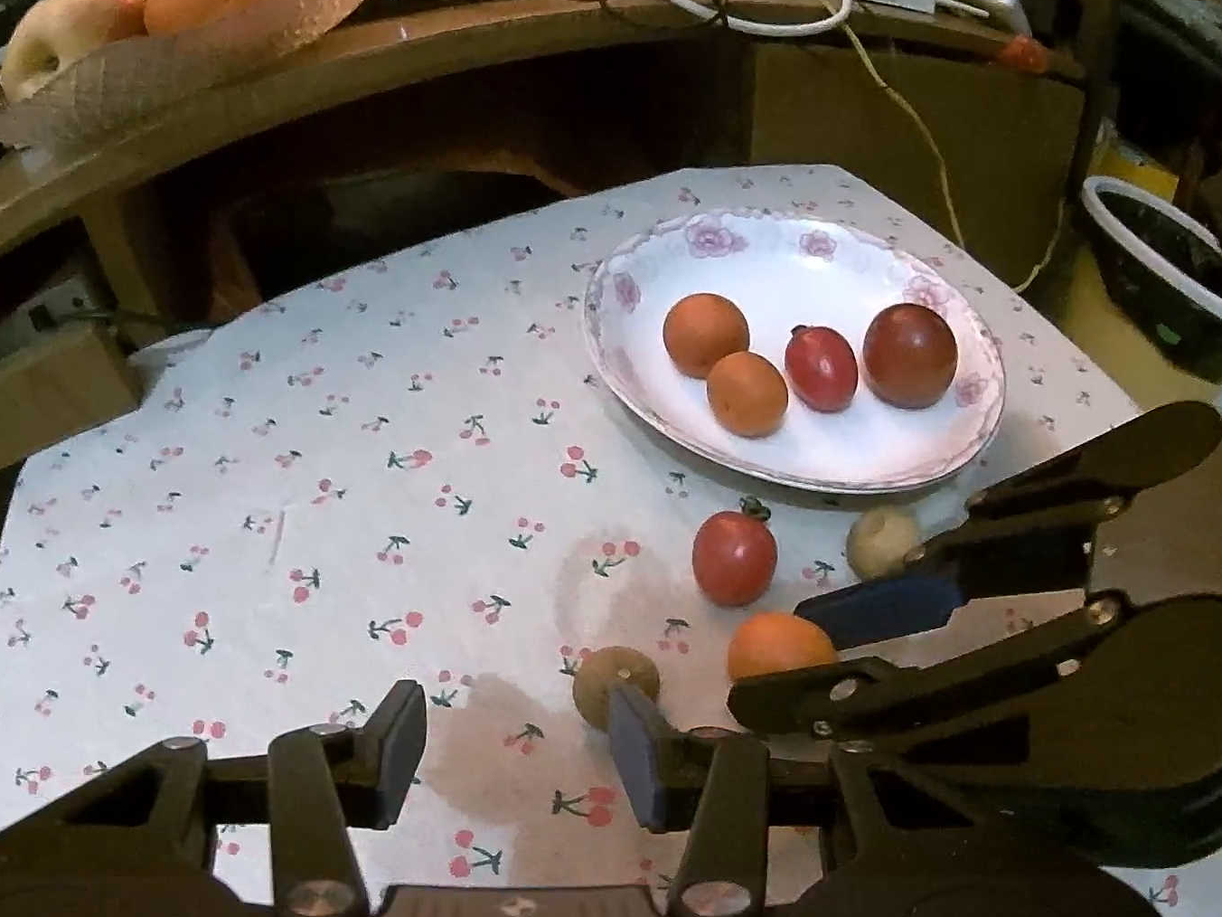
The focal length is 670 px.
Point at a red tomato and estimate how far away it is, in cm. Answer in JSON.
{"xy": [734, 559], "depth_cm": 20.3}
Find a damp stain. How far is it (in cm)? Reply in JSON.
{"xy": [484, 728], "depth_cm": 20.1}
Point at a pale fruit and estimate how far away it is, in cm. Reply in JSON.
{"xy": [883, 542], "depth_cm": 19.8}
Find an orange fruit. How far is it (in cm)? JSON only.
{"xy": [773, 642], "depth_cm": 17.6}
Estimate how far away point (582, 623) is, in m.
0.219
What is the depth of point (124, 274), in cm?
30.6
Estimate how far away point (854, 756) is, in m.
0.090
